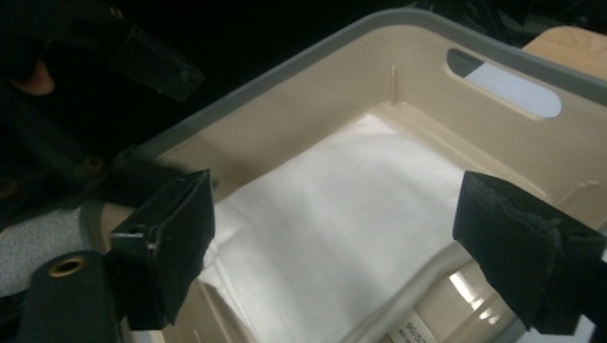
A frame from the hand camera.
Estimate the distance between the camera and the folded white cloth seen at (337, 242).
19.5 cm, roughly.
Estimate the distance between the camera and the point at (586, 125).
17.6 cm, roughly.
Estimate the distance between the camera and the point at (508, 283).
7.5 cm, roughly.
